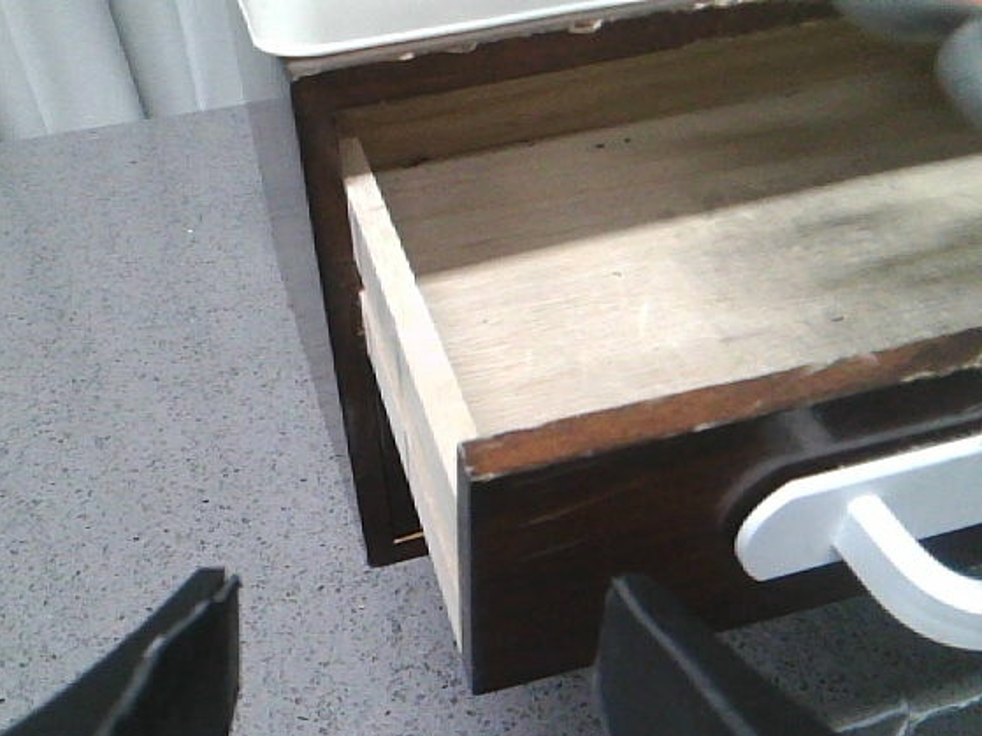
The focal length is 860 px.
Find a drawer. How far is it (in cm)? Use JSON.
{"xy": [671, 280], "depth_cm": 30.2}
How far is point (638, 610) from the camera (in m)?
0.10
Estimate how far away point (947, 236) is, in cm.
31.7
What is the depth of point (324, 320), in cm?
29.2
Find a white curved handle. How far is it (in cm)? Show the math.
Location: (930, 596)
Edge pixels: (887, 609), (932, 555)
Apparent span = √((932 - 887)² + (609 - 555)²) = 70 px
True span ≈ 1.4 cm
Distance = focal length × true span / apparent span = 860 × 1.4 / 70 = 17.2 cm
